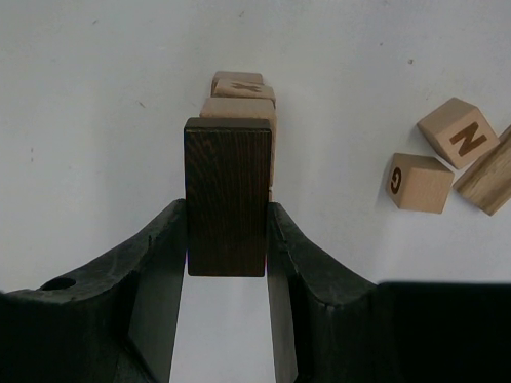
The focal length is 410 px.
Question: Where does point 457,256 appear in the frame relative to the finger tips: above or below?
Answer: Below

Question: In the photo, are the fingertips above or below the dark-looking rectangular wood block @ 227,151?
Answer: Below

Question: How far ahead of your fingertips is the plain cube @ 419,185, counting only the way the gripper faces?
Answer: 7.2 centimeters

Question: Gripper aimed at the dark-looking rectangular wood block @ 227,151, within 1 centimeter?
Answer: No

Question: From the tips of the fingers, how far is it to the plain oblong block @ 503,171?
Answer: 21.7 centimeters

